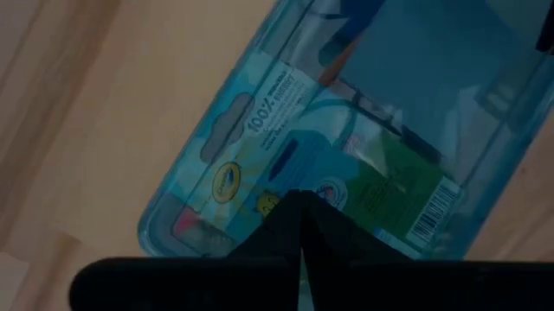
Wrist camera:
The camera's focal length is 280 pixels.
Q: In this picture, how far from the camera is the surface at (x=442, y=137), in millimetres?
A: It's about 141 mm away.
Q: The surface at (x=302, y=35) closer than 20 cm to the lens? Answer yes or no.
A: yes
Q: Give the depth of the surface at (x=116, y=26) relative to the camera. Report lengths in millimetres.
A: Approximately 159 mm.
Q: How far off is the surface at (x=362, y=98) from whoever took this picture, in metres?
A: Looks like 0.142 m.
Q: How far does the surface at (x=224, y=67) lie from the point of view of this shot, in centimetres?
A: About 15.3 cm.
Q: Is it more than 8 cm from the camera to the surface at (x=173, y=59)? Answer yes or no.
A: yes
